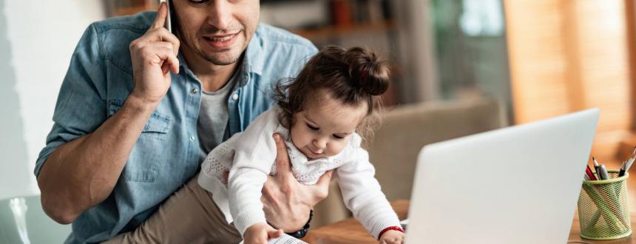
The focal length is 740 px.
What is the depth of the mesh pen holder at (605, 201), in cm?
131.0
